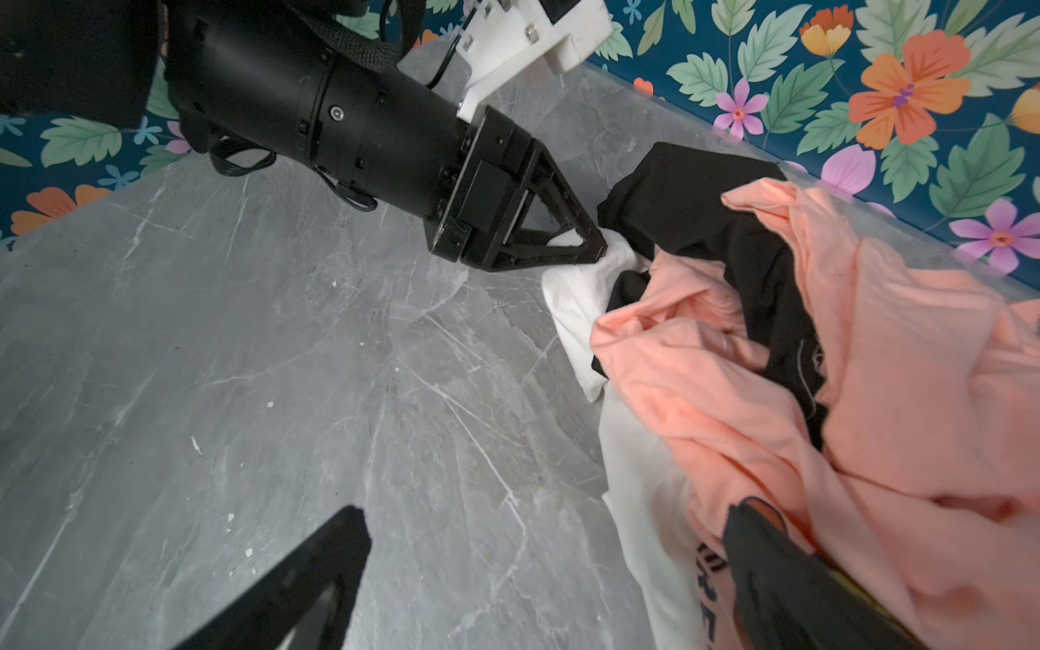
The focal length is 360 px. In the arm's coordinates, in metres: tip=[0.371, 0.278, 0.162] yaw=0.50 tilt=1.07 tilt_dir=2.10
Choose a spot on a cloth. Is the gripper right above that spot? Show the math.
Cloth: at (918, 506)
Spot straight below the gripper: (552, 554)
Gap right in the picture ≈ 0.127 m
Gap up in the picture ≈ 0.007 m
Picture right, in the arm's axes = (cos(yaw), sin(yaw)) = (cos(0.50), sin(0.50)) = (0.878, 0.479)
Picture up, in the arm's axes = (-sin(yaw), cos(yaw)) = (-0.479, 0.878)
Move = gap right × picture right + gap up × picture up = 0.127 × (0.878, 0.479) + 0.007 × (-0.479, 0.878) = (0.108, 0.067) m
Target = tip + move = (0.371, 0.278) + (0.108, 0.067) = (0.479, 0.345) m
Distance to move = √(0.108² + 0.067²) = 0.127 m
Lined up (within 0.02 m)? 0.127 ≥ 0.02, so no
